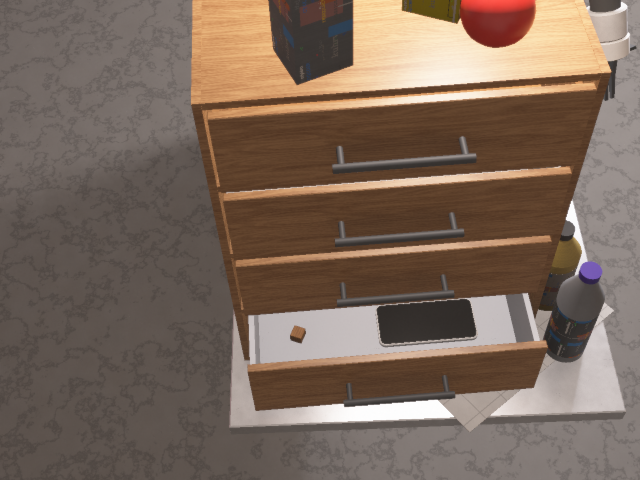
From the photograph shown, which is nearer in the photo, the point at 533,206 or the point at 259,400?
the point at 533,206

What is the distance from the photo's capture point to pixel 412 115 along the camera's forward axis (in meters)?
0.96

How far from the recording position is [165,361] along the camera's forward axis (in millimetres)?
2420

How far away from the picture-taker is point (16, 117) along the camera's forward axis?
2994 mm

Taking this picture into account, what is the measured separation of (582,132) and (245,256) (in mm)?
443

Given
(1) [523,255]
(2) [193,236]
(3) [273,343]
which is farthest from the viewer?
(2) [193,236]

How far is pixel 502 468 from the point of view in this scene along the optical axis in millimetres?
2209

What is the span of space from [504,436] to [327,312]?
102.4 centimetres

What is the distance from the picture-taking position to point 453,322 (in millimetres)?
1398

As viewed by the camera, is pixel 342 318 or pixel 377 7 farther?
pixel 342 318

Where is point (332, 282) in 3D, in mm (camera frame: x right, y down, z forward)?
(17, 58, 1215)

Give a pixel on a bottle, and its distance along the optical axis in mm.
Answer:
(575, 314), 1265 mm

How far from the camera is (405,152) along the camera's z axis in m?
1.01

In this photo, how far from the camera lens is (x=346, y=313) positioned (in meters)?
1.42

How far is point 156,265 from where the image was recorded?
2612mm

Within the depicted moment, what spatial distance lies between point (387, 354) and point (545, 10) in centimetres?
50.5

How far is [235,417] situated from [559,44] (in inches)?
28.27

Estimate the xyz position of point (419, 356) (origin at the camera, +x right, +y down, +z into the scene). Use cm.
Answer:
(13.8, 16.2, 123.6)
